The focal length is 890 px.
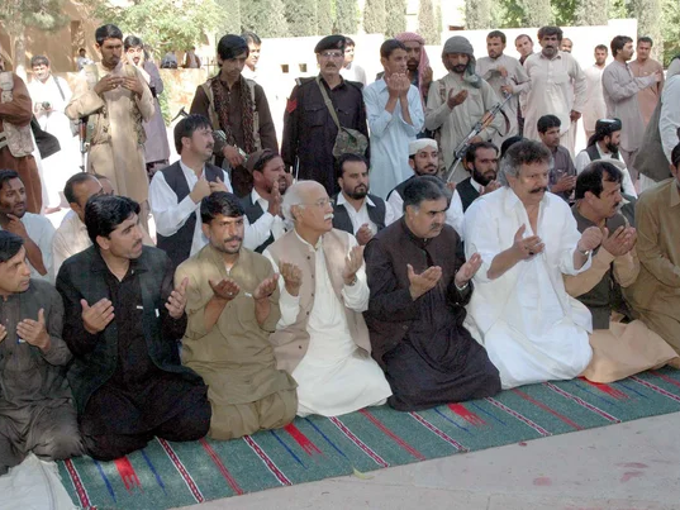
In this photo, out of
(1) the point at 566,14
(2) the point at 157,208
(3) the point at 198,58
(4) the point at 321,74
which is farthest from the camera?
(1) the point at 566,14

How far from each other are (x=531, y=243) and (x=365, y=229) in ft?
3.73

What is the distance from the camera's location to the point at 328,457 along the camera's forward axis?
409 cm

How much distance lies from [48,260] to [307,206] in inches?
69.6

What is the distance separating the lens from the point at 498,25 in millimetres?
37052

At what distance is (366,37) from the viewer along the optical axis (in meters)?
27.4

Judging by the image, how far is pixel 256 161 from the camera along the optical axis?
5826 millimetres

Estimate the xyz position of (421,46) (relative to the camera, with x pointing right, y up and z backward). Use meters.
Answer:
(0.69, 1.77, -7.53)

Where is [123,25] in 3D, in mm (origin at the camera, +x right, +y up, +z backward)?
(-5212, 5517, -21298)

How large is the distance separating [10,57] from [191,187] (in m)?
19.6

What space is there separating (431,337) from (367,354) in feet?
1.19

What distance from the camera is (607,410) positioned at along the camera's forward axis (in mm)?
4540

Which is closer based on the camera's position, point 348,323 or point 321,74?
point 348,323

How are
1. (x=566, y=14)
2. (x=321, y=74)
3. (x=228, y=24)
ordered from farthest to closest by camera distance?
(x=566, y=14), (x=228, y=24), (x=321, y=74)

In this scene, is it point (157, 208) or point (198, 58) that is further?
point (198, 58)

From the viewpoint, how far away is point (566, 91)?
10024 millimetres

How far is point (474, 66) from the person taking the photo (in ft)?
23.8

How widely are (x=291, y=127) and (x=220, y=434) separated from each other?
3004 millimetres

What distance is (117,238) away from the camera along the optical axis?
4.15 meters

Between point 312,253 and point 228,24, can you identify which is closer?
point 312,253

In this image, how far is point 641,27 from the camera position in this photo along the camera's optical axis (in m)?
29.8

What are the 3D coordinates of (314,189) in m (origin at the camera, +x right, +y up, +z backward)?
(-0.13, 0.35, -4.71)

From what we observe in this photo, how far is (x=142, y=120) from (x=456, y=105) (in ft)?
8.09
